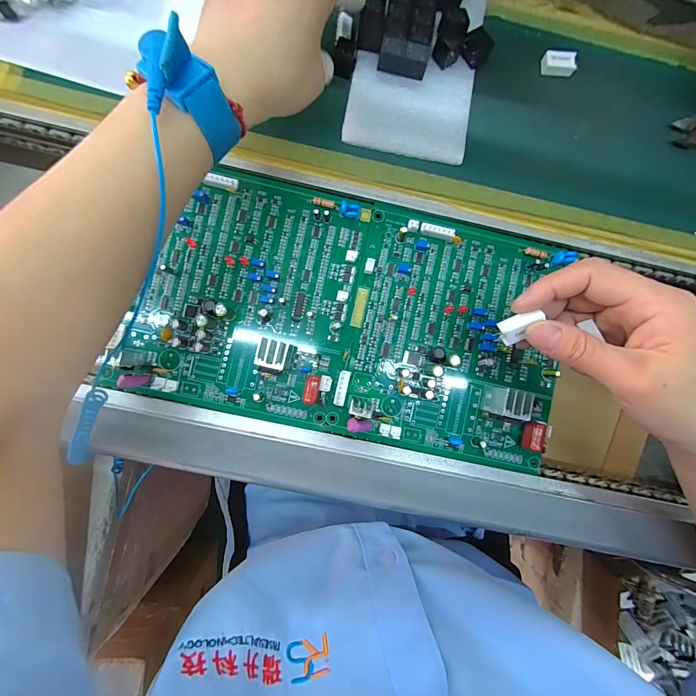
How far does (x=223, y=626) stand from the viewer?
6.67 inches

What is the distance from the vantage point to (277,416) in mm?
263

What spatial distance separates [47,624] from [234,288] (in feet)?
0.682

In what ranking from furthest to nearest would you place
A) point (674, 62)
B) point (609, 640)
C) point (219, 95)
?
point (609, 640) > point (674, 62) > point (219, 95)

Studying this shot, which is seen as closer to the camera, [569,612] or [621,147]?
[621,147]

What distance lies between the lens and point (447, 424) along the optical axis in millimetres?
270

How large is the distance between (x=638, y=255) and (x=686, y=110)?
0.441 feet

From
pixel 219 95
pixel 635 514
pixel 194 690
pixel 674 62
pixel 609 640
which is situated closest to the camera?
pixel 194 690

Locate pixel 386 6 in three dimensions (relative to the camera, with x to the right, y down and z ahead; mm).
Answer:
(30, -262, 255)

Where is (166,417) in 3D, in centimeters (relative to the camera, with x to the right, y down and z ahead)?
(-13.9, 5.3, 25.6)

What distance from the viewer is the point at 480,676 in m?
0.168

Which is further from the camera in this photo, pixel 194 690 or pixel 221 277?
pixel 221 277

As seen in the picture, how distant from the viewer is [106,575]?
0.516 metres

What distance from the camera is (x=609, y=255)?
28.3cm

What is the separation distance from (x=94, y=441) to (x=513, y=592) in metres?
0.308

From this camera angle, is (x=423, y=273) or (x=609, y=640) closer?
(x=423, y=273)

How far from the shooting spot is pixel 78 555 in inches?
18.23

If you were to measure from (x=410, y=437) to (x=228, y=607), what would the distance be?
0.159 m

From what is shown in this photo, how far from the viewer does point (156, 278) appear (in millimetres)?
261

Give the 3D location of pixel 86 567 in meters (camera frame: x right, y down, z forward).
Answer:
(-0.370, 0.310, 0.470)

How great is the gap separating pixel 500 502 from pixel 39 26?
20.28 inches

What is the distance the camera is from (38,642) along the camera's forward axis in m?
0.119
